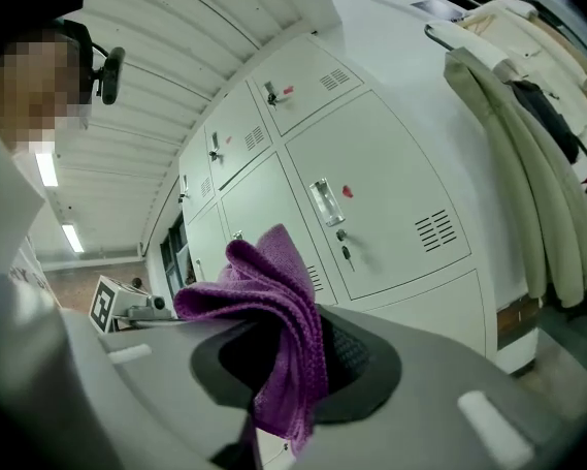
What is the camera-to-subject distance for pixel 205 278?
0.603m

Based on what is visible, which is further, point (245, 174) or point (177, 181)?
point (177, 181)

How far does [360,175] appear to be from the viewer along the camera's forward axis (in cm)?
29.8

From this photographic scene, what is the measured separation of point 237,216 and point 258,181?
0.433 feet

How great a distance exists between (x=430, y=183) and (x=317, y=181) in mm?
241

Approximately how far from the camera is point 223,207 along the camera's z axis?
20.62 inches

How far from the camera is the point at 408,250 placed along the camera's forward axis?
258mm

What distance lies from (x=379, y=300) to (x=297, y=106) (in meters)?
0.533

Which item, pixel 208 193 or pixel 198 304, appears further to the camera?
pixel 208 193

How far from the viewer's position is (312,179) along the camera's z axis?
0.354 m

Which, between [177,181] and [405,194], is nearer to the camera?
[405,194]

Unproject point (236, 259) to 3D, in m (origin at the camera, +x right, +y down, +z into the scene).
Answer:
(-0.035, 0.016, 0.095)

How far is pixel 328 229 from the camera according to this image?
0.339 m

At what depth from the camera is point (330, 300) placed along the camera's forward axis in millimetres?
341

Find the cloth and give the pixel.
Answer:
[299, 323]

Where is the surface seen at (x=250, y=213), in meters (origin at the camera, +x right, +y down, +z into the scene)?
(-0.130, -0.064, 0.457)

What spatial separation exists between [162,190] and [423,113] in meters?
3.123

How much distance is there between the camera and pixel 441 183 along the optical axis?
0.218m
